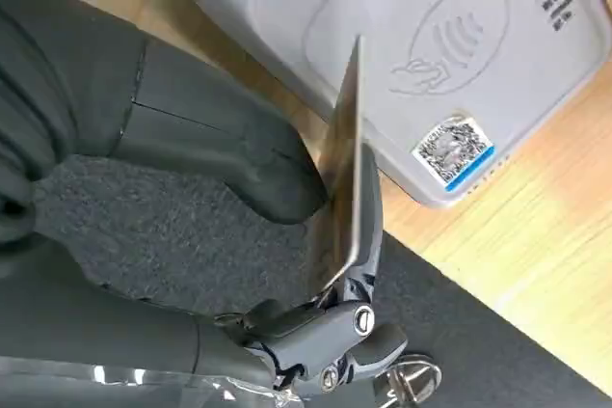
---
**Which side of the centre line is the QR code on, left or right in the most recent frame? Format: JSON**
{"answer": "right"}

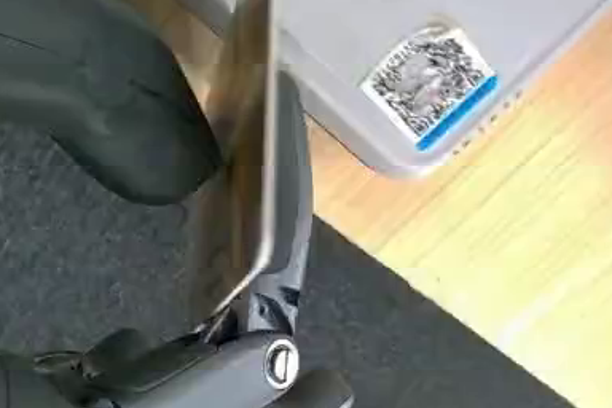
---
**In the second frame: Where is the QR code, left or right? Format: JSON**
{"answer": "right"}

